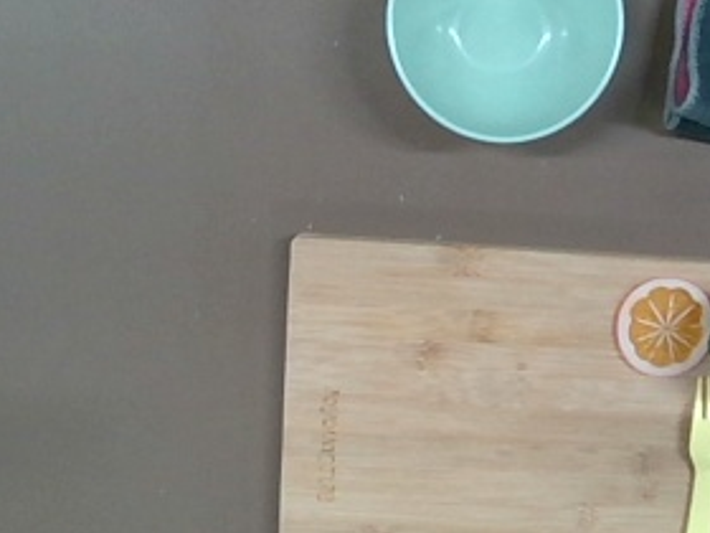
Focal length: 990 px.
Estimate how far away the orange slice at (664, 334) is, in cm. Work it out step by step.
Real size ≈ 5.5 cm
Endpoints: (664, 280), (664, 374)
Apparent size = 374 − 280 = 94 px
Distance = focal length × real size ÷ apparent size = 990 × 5.5 ÷ 94 = 57.9 cm
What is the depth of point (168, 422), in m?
0.575
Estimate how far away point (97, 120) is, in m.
0.549
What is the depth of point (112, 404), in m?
0.572
